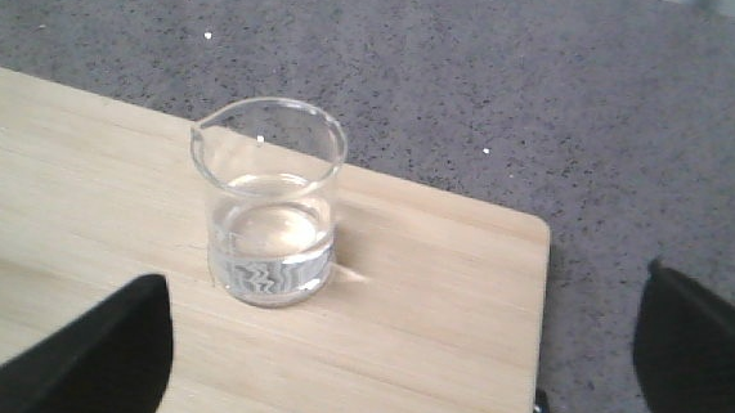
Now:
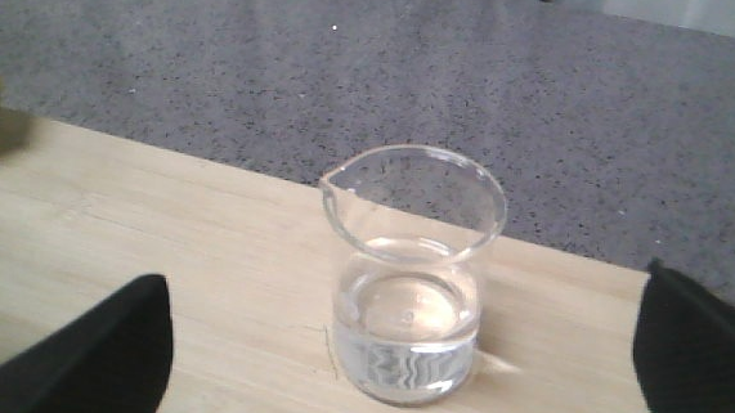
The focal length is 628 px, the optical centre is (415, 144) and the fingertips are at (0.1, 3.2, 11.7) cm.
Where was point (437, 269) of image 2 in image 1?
[300, 198]
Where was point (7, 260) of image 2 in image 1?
out of view
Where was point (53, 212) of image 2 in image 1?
out of view
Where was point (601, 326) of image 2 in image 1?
[441, 245]
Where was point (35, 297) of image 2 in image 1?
out of view
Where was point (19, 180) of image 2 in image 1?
out of view
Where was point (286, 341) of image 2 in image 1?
[172, 257]
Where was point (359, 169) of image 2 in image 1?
[226, 117]
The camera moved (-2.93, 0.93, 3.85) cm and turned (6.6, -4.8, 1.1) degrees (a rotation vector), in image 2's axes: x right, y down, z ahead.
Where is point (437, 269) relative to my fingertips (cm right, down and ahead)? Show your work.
Same point in image 1: (300, 198)
Lens distortion: small
With the camera's turn undone = (300, 198) rotated by (-6.6, 4.8, -1.1) degrees = (354, 273)
Shift in x = 354 - 437 = -83 px
Pixels from centre = 354 - 415 = -61 px
Depth = (focal length * move right - pixels from centre * move ahead) / shift = (628 * (-2.93) - (-61) * 3.85) / (-83) = (-1840.04 - (-234.85)) / (-83) = -1605.19 / (-83) = 19.3 cm
Right of the camera = (x - centre x) * depth / focal length = (437 - 415) * 19.3 / 628 = 0.7 cm
Down from the camera = (y - centre y) * depth / focal length = (269 - 144) * 19.3 / 628 = 3.8 cm
From the fingertips = (right, down, depth) - fingertips = (0.7, 3.8, 19.3) - (0.1, 3.2, 11.7) = (0.6, 0.6, 7.6) cm
Between the fingers? no
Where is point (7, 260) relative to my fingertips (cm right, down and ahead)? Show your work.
Same point in image 1: out of view, so can't triangulate
Estimated depth ≈ 21.6 cm
Right of the camera ≈ -13.9 cm
Down from the camera ≈ 3.9 cm
From the fingertips = (right, down, depth) - fingertips = (-13.9, 3.9, 21.6) - (0.1, 3.2, 11.7) = (-14.0, 0.7, 9.9) cm
Between the fingers? no
